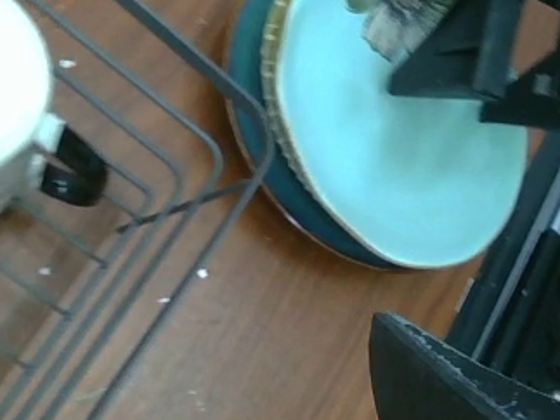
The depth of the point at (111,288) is 341 millimeters.
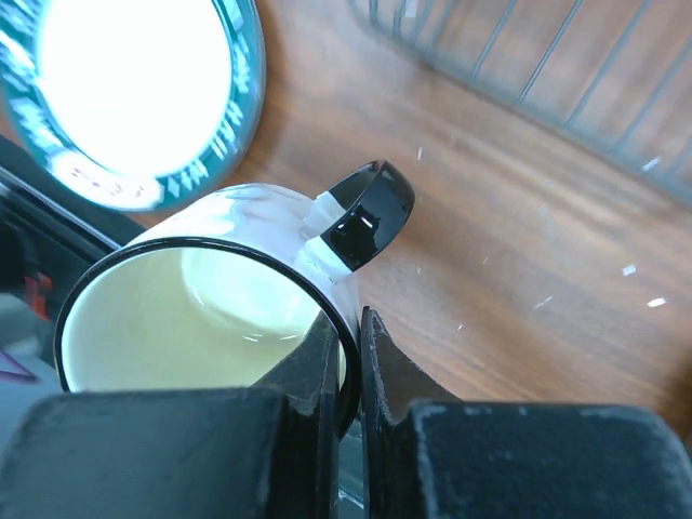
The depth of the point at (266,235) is 119 millimeters.
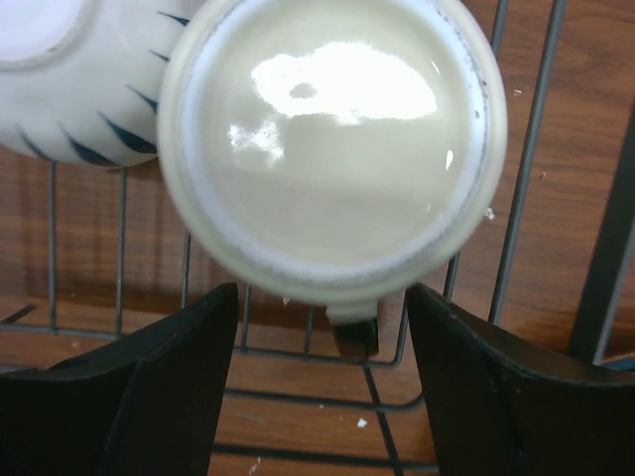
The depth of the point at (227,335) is 131 millimeters.
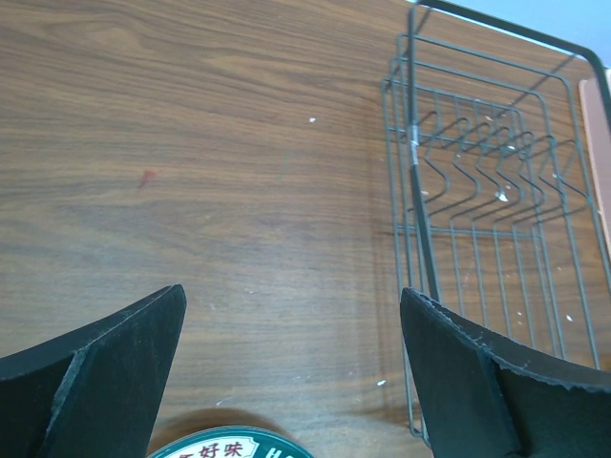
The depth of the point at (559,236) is 485 millimeters.
